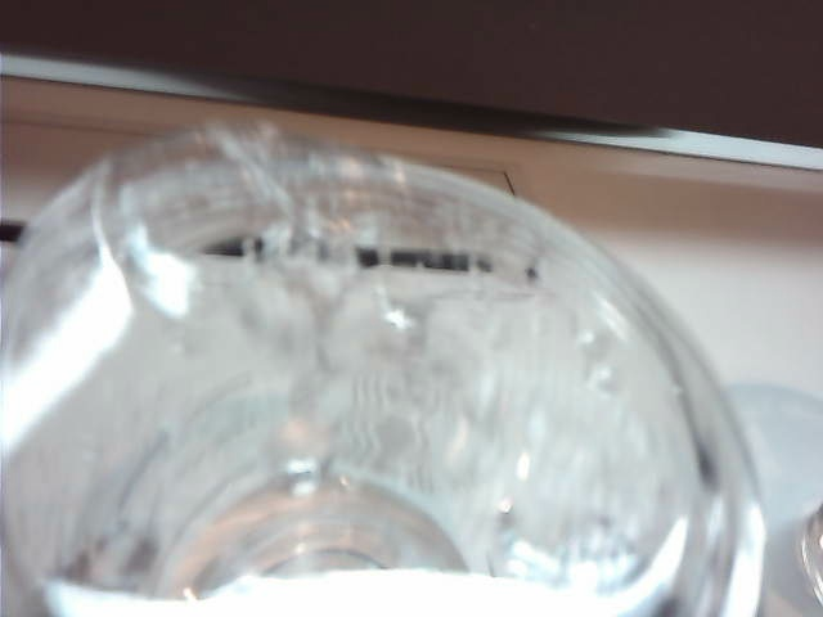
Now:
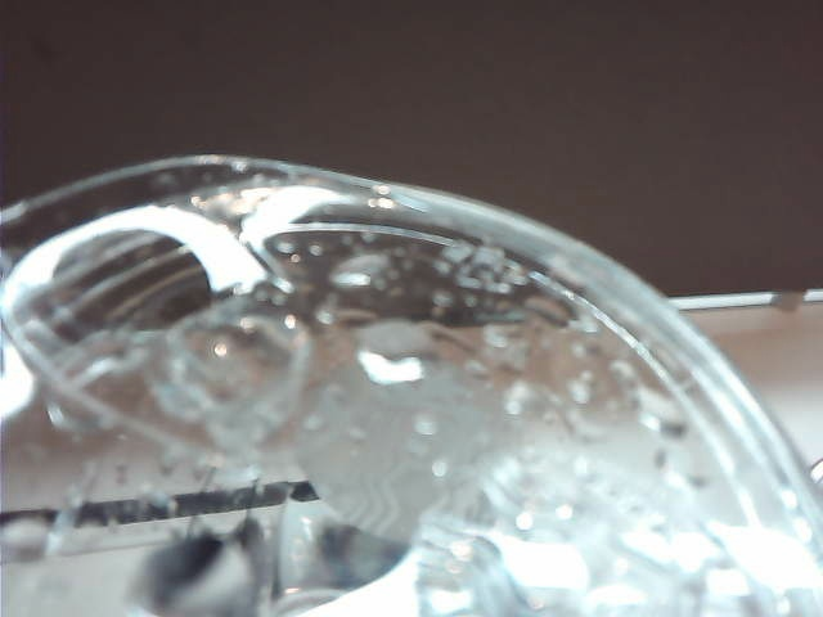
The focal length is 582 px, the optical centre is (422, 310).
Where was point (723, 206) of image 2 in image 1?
out of view
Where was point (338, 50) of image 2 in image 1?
out of view
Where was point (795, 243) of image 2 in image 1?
out of view
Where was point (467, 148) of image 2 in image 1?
out of view
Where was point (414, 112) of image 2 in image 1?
out of view
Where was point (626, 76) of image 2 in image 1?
out of view
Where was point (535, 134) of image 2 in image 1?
out of view
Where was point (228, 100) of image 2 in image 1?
out of view
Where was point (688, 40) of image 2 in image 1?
out of view
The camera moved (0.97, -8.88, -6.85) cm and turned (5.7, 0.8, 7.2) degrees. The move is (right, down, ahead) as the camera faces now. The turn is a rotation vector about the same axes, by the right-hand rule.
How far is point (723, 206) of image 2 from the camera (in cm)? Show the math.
In image 1: out of view, so can't triangulate
Depth by eye ≈ 43.4 cm
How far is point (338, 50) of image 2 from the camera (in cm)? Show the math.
In image 1: out of view, so can't triangulate
Depth by eye ≈ 30.4 cm
